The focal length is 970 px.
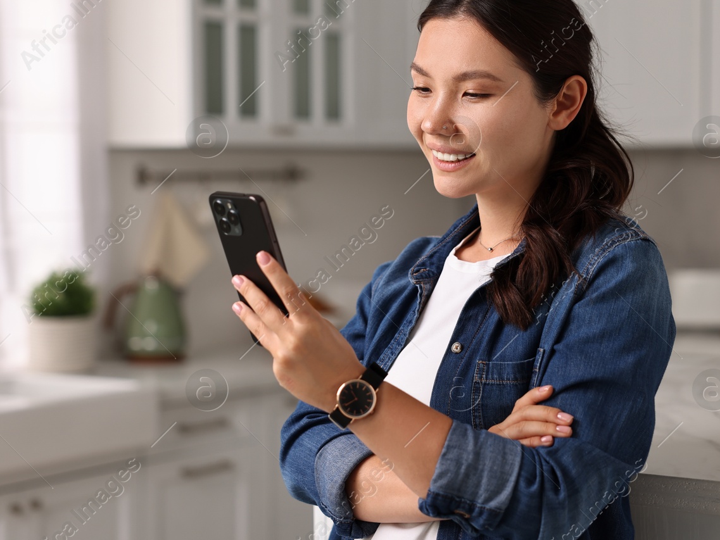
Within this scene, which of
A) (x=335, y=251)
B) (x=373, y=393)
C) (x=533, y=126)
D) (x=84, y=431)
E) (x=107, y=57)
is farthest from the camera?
(x=335, y=251)

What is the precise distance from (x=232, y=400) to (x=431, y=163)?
1.84 meters

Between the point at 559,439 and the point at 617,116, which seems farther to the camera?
the point at 617,116

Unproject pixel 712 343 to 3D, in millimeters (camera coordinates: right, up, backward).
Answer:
(1155, -241, -3229)

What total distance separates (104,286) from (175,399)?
0.57 meters

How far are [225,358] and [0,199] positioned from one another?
83cm

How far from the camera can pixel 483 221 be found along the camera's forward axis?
1.14 metres

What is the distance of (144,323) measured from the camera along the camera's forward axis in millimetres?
2889

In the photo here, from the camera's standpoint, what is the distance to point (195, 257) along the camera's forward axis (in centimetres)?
307

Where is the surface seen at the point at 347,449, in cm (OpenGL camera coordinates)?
(-1, -20, -106)

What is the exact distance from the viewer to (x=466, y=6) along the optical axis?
1.01 metres

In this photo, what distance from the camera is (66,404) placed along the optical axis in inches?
89.2

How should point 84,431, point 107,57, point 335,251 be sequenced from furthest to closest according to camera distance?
point 335,251
point 107,57
point 84,431

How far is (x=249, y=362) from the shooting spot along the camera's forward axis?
300cm

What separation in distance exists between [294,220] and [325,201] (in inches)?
7.9

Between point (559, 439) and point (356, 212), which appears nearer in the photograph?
point (559, 439)

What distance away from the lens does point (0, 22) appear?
106 inches

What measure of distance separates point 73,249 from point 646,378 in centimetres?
225

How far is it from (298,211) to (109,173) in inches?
31.6

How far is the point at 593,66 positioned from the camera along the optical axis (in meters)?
1.11

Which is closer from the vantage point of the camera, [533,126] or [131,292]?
[533,126]

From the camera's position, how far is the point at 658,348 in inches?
35.8

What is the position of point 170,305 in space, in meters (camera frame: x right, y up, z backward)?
(-0.57, -0.11, -2.92)
